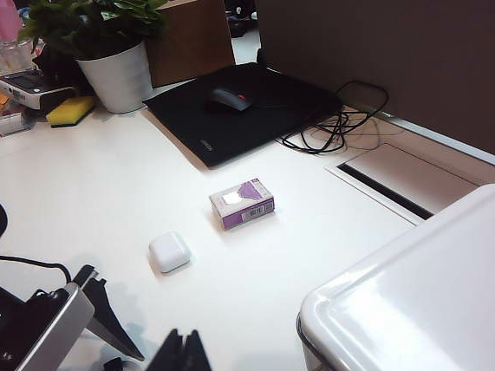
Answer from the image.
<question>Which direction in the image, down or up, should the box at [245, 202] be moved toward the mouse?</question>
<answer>Up</answer>
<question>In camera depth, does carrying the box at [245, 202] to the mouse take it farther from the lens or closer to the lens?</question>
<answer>Farther</answer>
